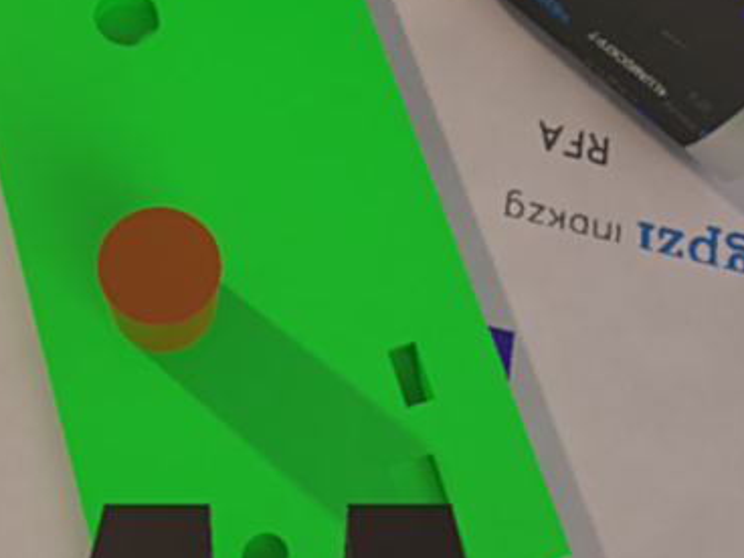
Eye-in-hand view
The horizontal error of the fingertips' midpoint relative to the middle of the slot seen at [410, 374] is 2 inches.
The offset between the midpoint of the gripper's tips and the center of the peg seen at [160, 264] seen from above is 2 inches.
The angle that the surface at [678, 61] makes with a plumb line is 20°.
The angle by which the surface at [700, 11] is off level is 46°.
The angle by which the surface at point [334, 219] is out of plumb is 90°.
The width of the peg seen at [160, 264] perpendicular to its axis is 1 inch.
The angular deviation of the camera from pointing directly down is 21°.
